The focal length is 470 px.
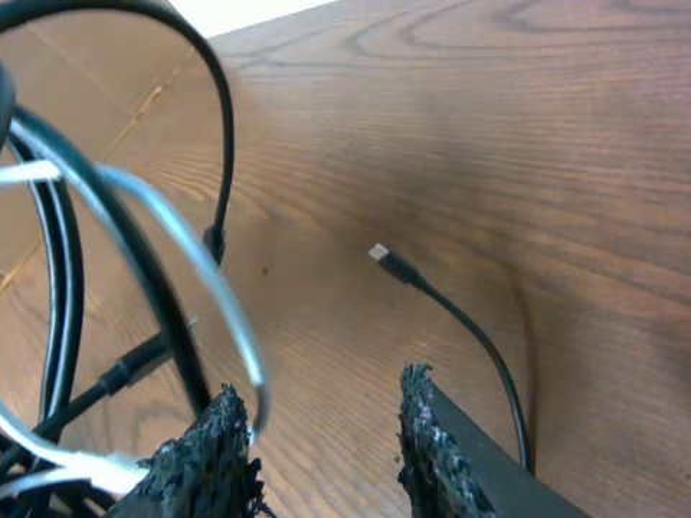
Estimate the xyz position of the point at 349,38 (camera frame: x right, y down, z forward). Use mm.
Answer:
(3, -267, 562)

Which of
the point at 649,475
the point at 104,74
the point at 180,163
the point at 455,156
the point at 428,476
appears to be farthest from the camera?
the point at 104,74

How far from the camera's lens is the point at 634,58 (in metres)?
0.319

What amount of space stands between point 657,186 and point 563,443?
147 mm

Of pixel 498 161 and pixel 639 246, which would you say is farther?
pixel 498 161

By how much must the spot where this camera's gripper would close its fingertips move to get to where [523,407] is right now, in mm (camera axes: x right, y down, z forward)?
(96, 39, 144)

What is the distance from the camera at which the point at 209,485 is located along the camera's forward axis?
0.076 m

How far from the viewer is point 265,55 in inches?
26.85

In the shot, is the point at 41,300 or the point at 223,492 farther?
the point at 41,300

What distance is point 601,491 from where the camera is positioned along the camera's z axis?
206 millimetres

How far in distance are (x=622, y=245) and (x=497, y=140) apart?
123 millimetres

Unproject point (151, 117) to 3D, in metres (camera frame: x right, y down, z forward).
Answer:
(-0.358, -0.262, 0.833)

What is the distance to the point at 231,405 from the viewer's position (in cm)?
9.0

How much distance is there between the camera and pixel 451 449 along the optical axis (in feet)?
0.236

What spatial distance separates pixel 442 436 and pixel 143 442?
37.4cm

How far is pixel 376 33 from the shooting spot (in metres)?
0.532

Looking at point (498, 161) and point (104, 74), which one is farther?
point (104, 74)

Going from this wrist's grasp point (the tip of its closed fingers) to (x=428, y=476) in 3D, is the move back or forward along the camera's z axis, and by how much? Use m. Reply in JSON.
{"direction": "back", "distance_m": 0.029}

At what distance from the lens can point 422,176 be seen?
1.200 ft

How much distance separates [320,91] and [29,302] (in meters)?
0.552

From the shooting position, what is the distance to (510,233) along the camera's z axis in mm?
296

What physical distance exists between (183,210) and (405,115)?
29.5 centimetres

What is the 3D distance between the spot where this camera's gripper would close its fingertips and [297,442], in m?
0.220

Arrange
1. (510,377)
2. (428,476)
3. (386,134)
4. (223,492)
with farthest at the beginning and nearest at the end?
(386,134) > (510,377) > (223,492) > (428,476)

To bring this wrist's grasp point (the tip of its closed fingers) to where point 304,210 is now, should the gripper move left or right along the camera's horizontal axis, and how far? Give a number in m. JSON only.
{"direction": "left", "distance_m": 0.030}

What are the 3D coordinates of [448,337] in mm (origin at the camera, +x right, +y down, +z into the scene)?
(60, 46, 281)

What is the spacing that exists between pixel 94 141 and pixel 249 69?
36.7 centimetres
